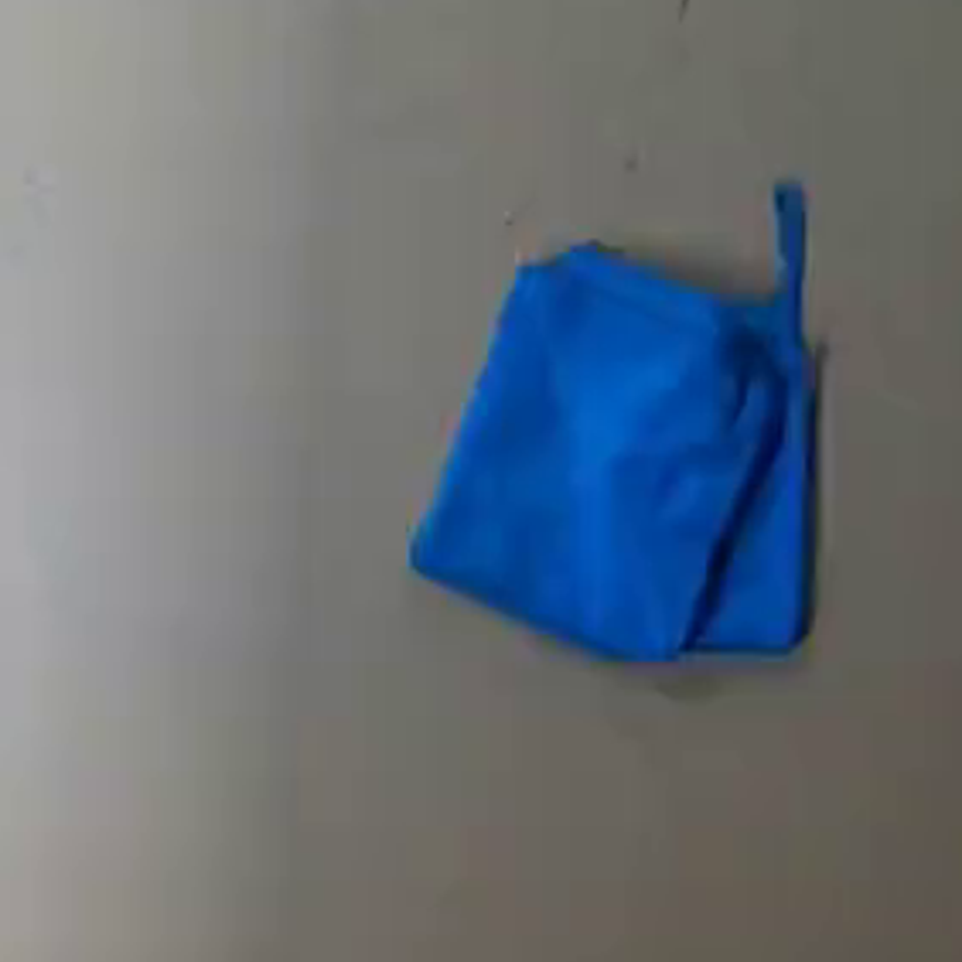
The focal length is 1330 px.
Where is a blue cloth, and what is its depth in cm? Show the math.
Location: (622, 506)
Opposite edges: (614, 254), (614, 656)
Size in pixels = 656 − 254 = 402 px
Actual size ≈ 16.1 cm
Distance = focal length × actual size ÷ size in pixels = 1330 × 16.1 ÷ 402 = 53.3 cm
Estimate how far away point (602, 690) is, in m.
0.58
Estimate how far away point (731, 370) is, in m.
0.51
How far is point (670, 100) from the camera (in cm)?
51.4
